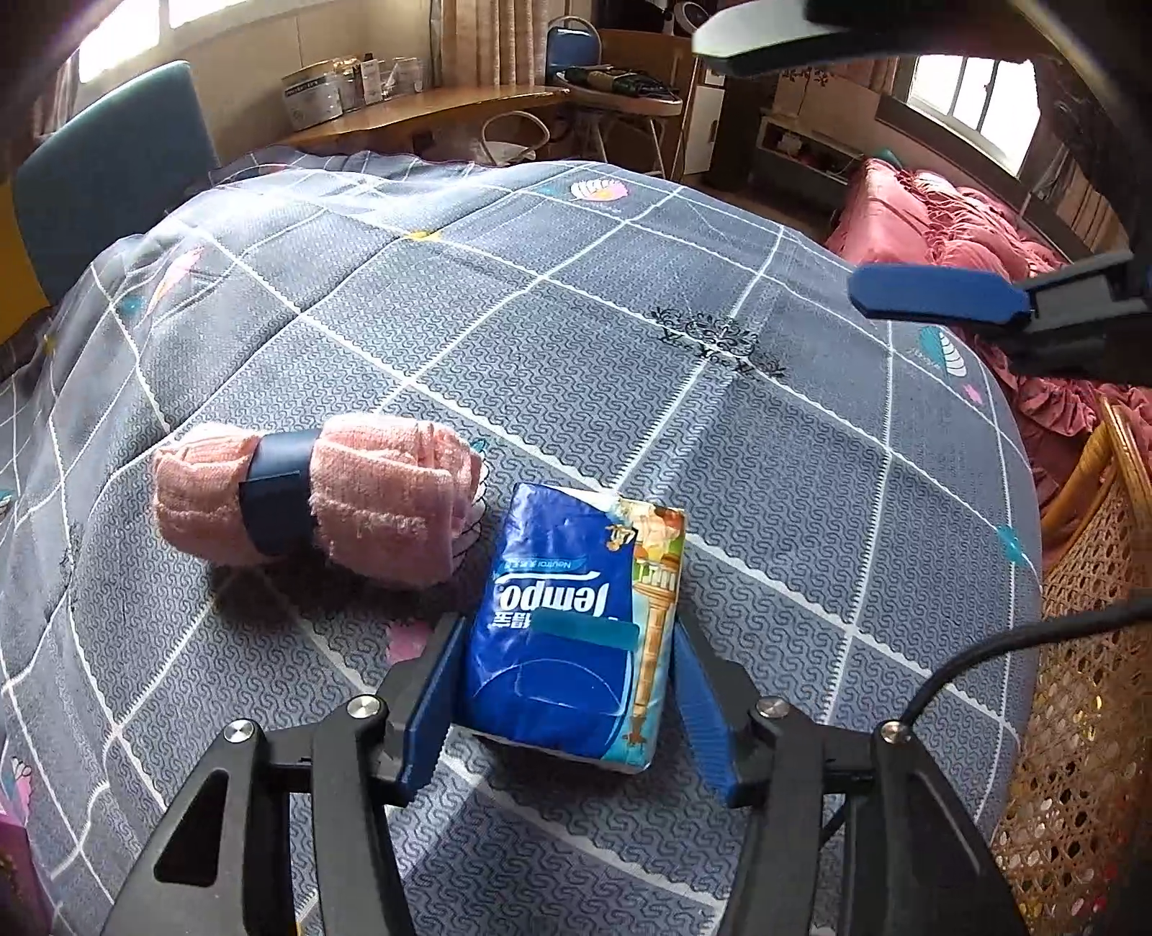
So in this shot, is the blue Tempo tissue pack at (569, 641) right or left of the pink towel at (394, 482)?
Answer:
right
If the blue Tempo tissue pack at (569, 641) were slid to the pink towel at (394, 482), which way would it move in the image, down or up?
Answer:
up
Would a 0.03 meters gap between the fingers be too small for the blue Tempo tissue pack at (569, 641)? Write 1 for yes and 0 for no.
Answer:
1
